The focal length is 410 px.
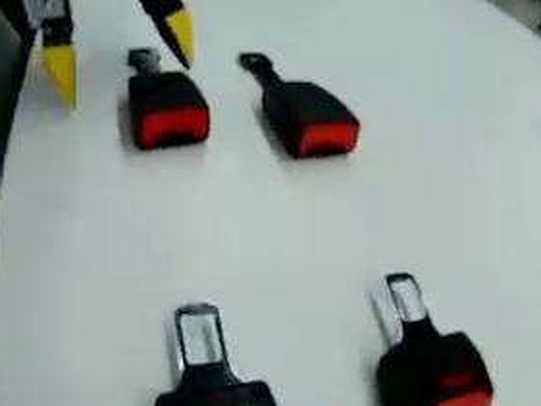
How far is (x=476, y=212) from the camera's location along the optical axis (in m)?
0.288

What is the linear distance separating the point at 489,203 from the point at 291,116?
0.177m

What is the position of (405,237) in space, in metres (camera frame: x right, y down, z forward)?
(0.087, 0.020, 0.251)

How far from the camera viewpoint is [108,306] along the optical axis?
0.181 m

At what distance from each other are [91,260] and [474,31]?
78.9 centimetres

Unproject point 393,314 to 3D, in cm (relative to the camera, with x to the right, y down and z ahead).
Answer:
(6.9, 5.9, 21.1)

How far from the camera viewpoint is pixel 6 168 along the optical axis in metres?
0.229

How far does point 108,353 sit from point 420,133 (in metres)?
0.303

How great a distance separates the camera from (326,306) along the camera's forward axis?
0.675 ft

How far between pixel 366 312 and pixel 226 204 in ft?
0.334

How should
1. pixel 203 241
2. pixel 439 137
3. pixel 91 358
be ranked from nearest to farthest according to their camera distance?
pixel 91 358
pixel 203 241
pixel 439 137

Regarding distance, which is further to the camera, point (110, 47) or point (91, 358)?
point (110, 47)

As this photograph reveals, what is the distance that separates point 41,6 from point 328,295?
0.260 meters

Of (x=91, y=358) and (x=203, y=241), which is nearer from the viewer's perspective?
(x=91, y=358)

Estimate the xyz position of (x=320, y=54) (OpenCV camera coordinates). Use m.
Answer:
(0.057, -0.158, 0.412)

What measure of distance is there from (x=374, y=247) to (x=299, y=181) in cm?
6.4

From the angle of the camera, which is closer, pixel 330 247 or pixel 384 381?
pixel 384 381

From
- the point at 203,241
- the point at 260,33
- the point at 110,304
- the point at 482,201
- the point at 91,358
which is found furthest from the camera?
the point at 260,33

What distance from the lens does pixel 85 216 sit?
21.5cm

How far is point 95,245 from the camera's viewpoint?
203mm

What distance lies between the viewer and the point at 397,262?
236 millimetres

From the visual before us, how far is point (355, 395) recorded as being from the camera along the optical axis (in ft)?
0.576

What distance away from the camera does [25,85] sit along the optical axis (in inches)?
11.73
